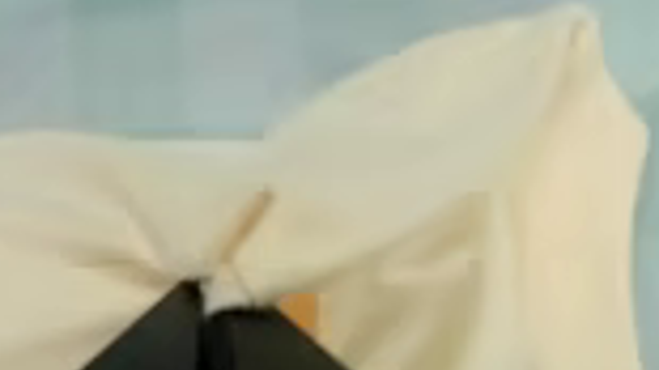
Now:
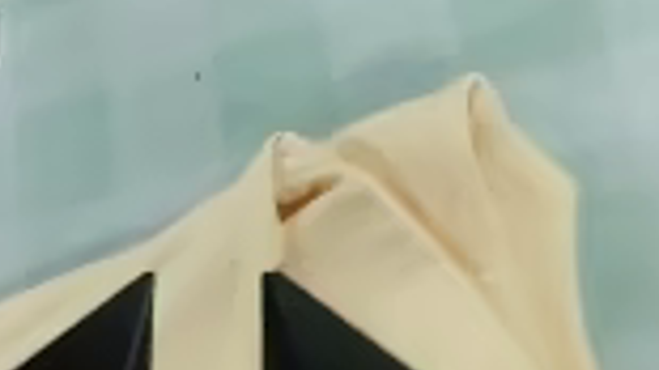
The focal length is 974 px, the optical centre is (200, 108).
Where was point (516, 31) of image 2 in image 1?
out of view
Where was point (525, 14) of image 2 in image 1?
out of view
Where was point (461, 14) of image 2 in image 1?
out of view
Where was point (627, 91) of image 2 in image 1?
out of view
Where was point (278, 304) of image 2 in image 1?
on the gripper
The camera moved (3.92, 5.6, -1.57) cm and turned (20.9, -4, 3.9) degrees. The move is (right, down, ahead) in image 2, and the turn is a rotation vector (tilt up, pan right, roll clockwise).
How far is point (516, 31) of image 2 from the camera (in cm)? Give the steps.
Same point in image 1: out of view, so can't triangulate
Estimated depth ≈ 28.4 cm
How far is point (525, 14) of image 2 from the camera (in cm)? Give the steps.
Same point in image 1: out of view, so can't triangulate
Estimated depth ≈ 28.4 cm
